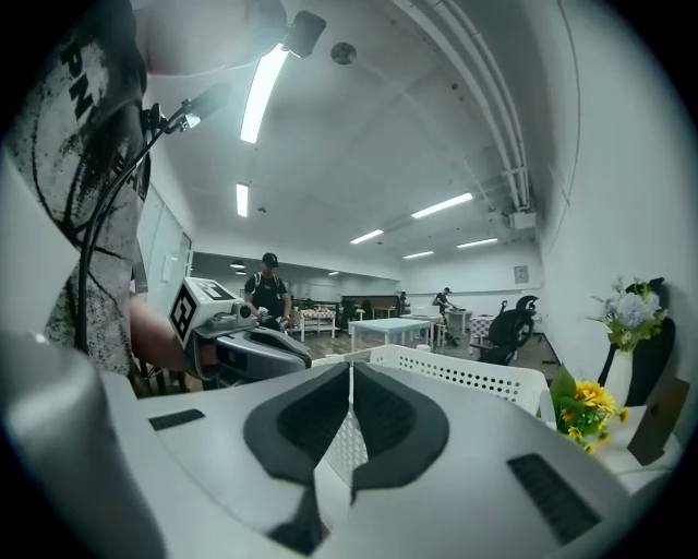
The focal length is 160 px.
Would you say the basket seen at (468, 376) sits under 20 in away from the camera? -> yes
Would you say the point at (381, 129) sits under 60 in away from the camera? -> no
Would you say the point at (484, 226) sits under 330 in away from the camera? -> yes
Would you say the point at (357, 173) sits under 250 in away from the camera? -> yes
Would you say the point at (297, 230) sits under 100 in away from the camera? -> no
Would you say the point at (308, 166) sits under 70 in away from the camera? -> no
